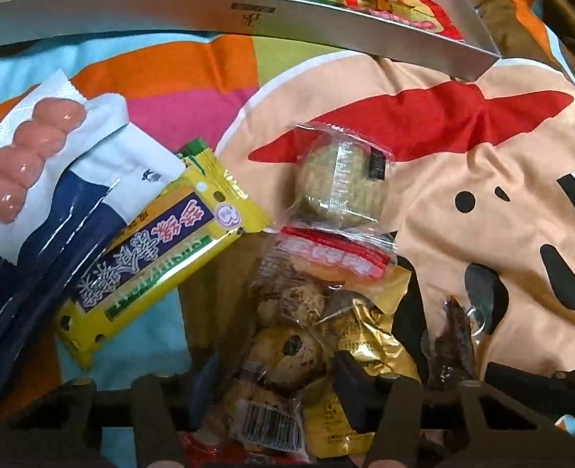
- distance from camera to pixel (x=538, y=179)?
A. 0.47 meters
B. 0.23 meters
C. 0.05 meters
D. 0.11 meters
- B.
- how far away is pixel (x=342, y=166) from the camera in this shot
A. 0.20 meters
B. 0.13 meters
C. 0.08 meters
D. 0.05 meters
- A.
- Compare pixel (x=562, y=90) with pixel (x=501, y=295): which one is closer to the camera?
A. pixel (x=501, y=295)
B. pixel (x=562, y=90)
- A.
- In terms of distance to the camera, which is greater: pixel (x=394, y=346) or pixel (x=256, y=69)?
A. pixel (x=394, y=346)
B. pixel (x=256, y=69)
- B.
